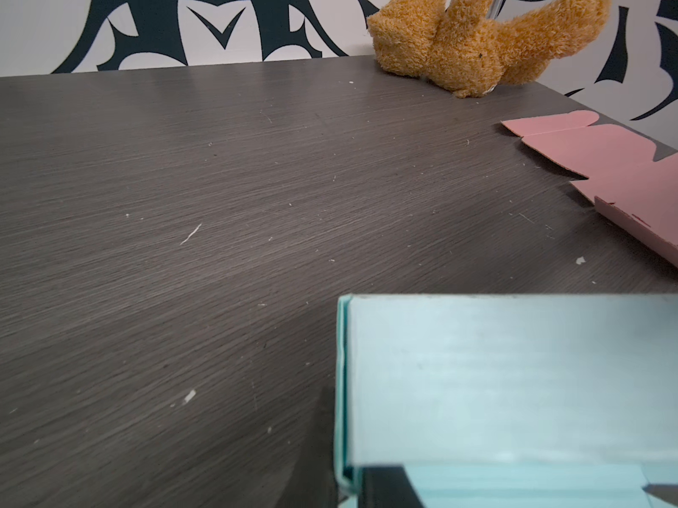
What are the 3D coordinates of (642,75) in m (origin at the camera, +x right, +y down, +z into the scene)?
(0.526, -0.290, 0.467)

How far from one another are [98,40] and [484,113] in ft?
1.862

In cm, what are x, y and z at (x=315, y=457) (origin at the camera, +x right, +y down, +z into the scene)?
(-0.5, 4.3, 6.7)

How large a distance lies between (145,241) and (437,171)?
0.288 m

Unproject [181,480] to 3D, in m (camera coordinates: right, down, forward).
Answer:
(-0.073, 0.099, 0.139)

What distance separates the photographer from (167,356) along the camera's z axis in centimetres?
17.1

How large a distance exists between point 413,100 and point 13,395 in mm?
491

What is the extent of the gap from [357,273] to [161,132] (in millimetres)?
265

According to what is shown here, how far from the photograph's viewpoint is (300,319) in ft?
0.633

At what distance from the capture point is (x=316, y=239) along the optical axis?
238mm

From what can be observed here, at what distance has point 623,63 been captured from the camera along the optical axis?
48.1 cm

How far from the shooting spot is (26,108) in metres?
0.312

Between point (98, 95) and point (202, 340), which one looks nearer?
point (202, 340)

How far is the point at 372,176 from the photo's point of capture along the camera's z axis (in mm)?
299

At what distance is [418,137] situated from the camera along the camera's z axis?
1.185 ft

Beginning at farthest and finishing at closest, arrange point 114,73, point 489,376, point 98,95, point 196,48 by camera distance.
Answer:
point 196,48 > point 114,73 > point 98,95 > point 489,376

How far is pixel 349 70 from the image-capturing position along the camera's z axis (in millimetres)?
484

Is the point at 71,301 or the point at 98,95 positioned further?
the point at 98,95

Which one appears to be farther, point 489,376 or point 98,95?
point 98,95

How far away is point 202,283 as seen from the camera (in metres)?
0.202

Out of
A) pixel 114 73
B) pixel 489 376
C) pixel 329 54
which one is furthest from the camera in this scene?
pixel 329 54

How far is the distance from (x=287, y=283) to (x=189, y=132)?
22.2cm

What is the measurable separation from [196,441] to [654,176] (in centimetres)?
54.9
